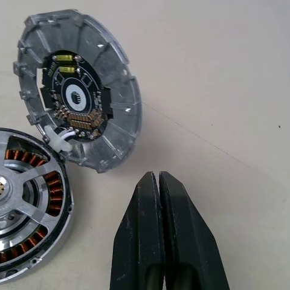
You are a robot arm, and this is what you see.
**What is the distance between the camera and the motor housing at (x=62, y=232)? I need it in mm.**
131

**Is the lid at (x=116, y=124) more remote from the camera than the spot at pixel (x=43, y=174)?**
Nope

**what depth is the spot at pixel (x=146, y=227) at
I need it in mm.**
67

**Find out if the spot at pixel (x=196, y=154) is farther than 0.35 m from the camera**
Nope

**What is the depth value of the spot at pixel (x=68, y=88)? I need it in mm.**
125

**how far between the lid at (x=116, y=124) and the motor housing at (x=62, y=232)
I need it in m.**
0.071

